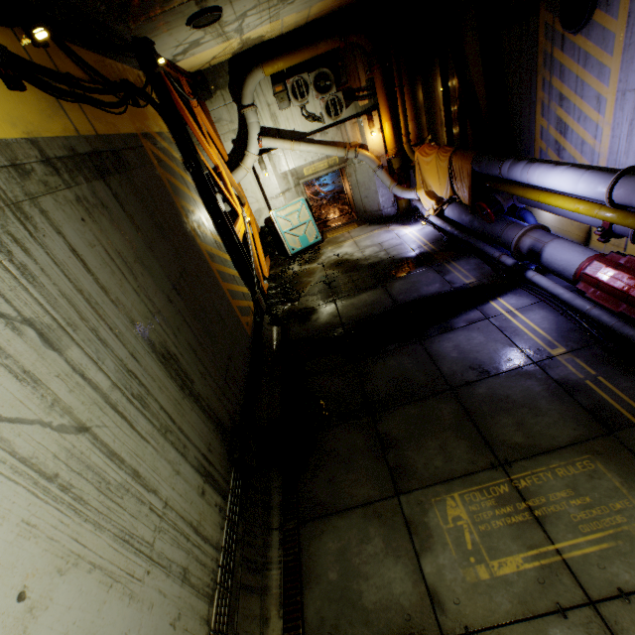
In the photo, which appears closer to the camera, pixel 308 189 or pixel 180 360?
pixel 180 360

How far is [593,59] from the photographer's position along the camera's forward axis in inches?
231

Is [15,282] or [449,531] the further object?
[449,531]

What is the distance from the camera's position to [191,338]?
4.76m

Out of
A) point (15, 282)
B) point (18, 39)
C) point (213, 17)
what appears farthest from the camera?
point (213, 17)

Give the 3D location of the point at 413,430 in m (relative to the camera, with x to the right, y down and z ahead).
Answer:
(1.59, 1.87, 5.27)

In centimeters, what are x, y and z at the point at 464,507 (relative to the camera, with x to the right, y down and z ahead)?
(192, 248, 414)

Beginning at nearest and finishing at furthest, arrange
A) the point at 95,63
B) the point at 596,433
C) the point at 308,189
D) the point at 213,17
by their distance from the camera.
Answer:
the point at 596,433 → the point at 95,63 → the point at 213,17 → the point at 308,189

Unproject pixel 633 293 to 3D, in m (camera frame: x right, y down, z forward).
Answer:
(5.21, -0.40, 5.24)

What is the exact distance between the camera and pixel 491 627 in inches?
127

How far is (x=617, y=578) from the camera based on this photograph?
3.21 meters

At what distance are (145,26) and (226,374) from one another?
280 inches

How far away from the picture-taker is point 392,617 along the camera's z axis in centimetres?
351

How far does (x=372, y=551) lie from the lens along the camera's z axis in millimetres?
4074

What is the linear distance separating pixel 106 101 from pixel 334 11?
32.0ft

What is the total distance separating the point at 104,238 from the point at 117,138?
204cm

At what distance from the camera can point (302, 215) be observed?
531 inches

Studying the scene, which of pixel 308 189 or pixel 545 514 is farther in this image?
pixel 308 189

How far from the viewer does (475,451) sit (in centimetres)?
466

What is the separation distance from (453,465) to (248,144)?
40.2 ft

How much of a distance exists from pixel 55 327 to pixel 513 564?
5179mm

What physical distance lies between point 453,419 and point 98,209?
5.77 metres

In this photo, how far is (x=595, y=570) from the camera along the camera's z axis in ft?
10.8
